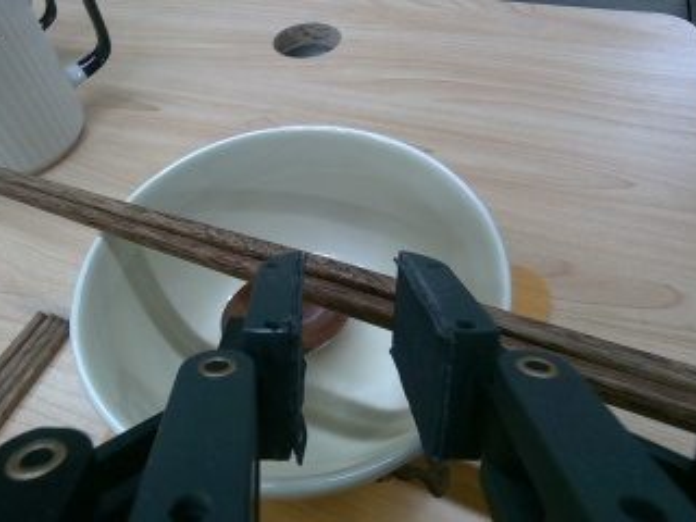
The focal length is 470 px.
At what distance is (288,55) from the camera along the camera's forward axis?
332 mm

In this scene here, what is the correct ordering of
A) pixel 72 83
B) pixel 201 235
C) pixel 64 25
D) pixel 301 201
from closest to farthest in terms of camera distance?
pixel 201 235 → pixel 301 201 → pixel 72 83 → pixel 64 25

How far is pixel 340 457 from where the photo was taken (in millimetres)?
159

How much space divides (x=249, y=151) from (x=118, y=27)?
295mm

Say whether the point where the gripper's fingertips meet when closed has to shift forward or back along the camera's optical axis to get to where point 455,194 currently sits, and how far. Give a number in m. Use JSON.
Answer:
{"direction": "forward", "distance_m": 0.035}

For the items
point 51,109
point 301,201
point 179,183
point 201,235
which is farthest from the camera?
point 51,109

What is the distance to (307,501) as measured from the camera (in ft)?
0.50

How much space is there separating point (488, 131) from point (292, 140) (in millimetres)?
143

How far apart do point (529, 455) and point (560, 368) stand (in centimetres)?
1.7

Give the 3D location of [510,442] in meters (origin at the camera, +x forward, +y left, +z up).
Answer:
(0.069, -0.023, -0.026)

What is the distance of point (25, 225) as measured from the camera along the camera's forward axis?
0.24m

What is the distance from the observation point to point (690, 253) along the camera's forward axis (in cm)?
21.4

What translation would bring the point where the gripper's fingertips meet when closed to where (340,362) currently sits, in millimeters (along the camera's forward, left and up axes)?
(74, 3, -33)

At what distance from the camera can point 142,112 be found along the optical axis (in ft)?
0.97

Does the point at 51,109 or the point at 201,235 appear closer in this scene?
the point at 201,235

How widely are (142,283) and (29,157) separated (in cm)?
16.4

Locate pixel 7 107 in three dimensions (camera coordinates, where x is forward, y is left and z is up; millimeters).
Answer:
(228, 176, 79)

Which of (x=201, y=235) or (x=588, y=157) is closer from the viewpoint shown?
(x=201, y=235)

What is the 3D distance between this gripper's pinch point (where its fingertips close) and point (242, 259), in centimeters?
2.8

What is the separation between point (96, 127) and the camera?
11.34 inches

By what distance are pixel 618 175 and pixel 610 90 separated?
0.07m

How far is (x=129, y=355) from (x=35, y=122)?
18.5cm

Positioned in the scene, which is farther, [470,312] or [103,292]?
[103,292]

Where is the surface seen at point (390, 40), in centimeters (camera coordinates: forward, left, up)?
(33.2, -2.9, 15.4)

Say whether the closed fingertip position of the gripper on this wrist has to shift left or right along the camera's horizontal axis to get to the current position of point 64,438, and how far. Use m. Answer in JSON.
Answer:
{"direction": "left", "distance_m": 0.036}

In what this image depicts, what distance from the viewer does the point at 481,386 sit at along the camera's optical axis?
7.6 centimetres

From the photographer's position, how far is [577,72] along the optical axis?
0.30 metres
